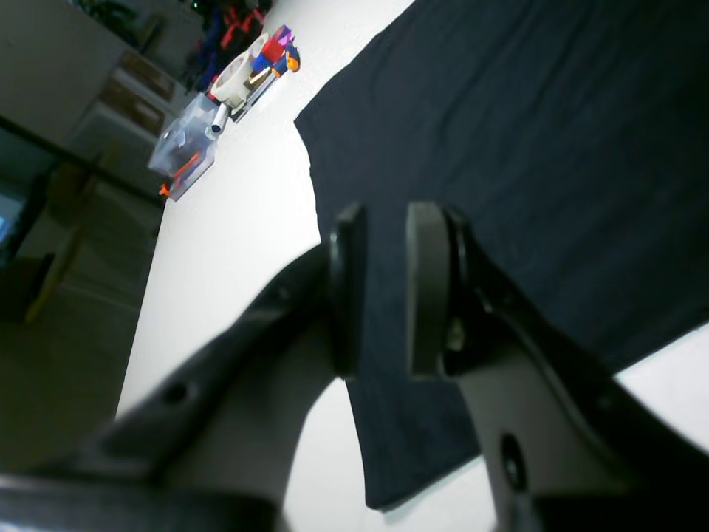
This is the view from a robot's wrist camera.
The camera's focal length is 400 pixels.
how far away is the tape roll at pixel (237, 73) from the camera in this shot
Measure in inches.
33.0
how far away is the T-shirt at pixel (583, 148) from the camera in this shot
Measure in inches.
9.9
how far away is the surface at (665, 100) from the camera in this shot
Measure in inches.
8.8
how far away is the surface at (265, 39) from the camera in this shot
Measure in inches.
35.7
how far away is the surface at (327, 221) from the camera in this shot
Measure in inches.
17.0
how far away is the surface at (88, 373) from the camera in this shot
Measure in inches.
74.1
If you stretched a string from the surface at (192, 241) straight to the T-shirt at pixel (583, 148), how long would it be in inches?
24.1
